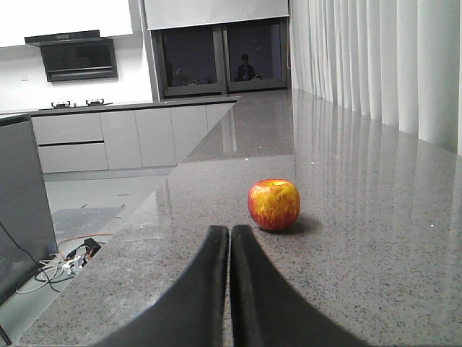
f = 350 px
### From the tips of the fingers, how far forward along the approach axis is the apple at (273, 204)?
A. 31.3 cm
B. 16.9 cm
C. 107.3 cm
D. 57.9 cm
A.

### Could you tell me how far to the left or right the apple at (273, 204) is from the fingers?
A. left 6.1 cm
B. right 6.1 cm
B.

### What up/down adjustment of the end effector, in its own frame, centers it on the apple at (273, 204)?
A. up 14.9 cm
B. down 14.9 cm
B.

